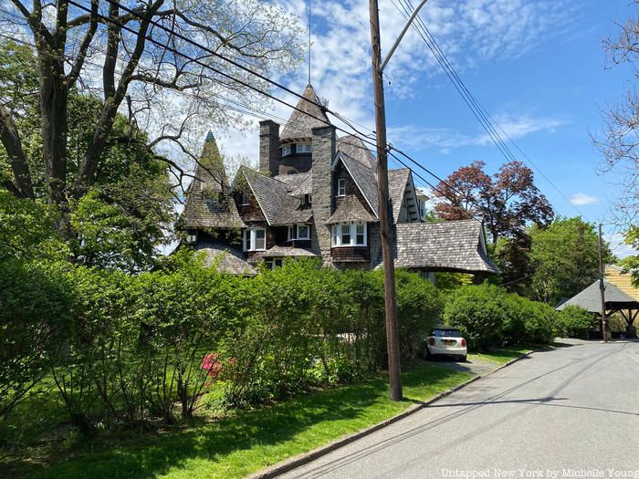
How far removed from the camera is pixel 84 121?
18.6m

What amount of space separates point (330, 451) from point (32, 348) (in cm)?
452

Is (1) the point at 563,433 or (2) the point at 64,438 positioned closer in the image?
(2) the point at 64,438

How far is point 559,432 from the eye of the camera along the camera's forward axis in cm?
827

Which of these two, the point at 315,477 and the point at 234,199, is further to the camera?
the point at 234,199

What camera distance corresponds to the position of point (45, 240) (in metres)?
9.12

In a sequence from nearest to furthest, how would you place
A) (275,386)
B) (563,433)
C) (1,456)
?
(1,456)
(563,433)
(275,386)

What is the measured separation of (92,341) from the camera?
6.24m

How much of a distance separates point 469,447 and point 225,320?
441cm

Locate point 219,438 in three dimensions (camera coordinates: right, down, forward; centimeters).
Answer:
(-154, 306, 715)

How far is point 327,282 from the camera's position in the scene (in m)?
11.2

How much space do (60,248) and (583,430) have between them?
10.5 metres

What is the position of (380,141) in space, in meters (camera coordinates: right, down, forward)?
(1.47, -2.37, 11.25)

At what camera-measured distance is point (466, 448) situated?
7.35 m

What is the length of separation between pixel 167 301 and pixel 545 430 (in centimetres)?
701

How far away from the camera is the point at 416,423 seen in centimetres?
918

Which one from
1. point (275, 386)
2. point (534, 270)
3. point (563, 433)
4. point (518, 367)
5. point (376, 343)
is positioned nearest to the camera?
point (563, 433)

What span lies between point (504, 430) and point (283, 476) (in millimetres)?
4455

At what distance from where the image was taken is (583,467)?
638 cm

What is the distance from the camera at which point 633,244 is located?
104 ft

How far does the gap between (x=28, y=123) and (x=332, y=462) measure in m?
17.2

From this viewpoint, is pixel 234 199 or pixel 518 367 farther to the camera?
pixel 234 199

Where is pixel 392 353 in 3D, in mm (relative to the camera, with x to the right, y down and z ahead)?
(1683, 2613, 10633)
